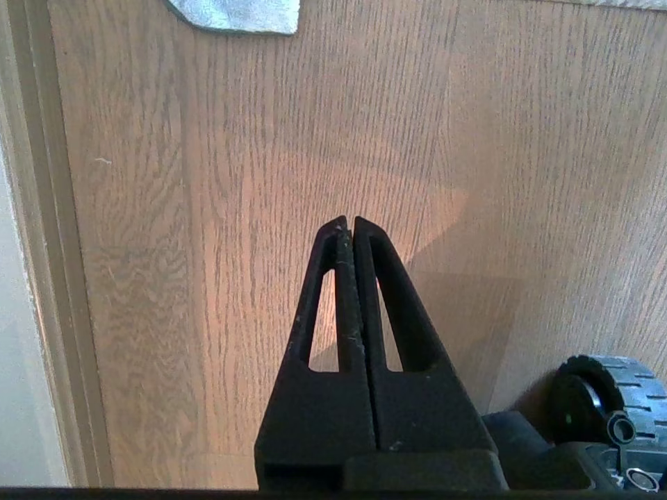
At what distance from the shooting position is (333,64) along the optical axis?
0.43 m

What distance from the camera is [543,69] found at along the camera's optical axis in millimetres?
441

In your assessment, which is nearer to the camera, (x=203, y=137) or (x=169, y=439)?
(x=203, y=137)

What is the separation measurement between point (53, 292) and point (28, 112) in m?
0.17

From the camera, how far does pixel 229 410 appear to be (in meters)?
0.58

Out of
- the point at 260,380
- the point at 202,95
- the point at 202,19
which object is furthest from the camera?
the point at 260,380

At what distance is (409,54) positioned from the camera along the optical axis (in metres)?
0.43

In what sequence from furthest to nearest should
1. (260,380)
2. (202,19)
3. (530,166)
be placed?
(260,380)
(530,166)
(202,19)

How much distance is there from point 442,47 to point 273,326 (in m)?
0.35

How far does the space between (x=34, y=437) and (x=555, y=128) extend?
622mm

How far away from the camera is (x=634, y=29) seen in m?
0.43

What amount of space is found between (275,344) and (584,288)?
367 mm

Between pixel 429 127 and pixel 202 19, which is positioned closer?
pixel 202 19

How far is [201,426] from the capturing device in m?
0.59

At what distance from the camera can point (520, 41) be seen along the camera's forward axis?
1.415 ft

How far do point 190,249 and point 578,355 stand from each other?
48.2 centimetres

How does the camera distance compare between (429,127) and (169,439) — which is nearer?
(429,127)

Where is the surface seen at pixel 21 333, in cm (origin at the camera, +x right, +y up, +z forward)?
(-30.2, -8.1, 42.0)

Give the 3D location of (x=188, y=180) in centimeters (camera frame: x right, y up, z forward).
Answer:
(-15.2, 7.2, 46.7)

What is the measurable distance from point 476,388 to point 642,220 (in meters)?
0.27

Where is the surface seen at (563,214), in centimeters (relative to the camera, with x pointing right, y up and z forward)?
(24.5, 3.7, 50.0)

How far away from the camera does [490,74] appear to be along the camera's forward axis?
442 mm

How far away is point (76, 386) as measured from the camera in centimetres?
50.2
